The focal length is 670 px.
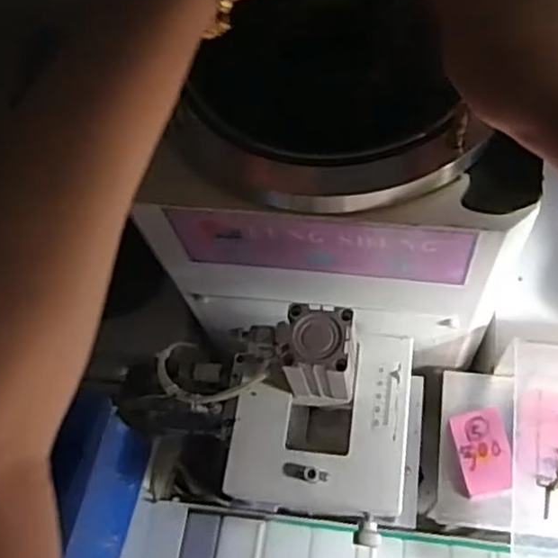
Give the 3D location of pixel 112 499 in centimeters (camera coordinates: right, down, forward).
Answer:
(-13.5, 18.2, 57.1)

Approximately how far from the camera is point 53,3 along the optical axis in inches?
25.23

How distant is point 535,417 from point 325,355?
0.237 meters

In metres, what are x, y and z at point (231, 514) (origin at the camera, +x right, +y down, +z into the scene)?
(-0.038, 0.199, 0.580)

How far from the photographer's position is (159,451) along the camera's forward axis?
2.036ft

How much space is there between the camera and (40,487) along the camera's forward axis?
23.2 centimetres

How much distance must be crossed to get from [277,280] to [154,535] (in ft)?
0.838

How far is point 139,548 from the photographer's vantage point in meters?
0.591

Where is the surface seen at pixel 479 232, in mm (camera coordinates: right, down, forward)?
(123, -28, 399)

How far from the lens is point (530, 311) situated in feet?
2.078

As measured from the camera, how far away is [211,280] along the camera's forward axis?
544 millimetres

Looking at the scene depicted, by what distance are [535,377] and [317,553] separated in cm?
24.3

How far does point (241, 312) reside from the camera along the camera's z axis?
0.565 m

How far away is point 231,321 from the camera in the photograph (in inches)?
22.68

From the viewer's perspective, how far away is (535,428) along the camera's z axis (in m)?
0.558
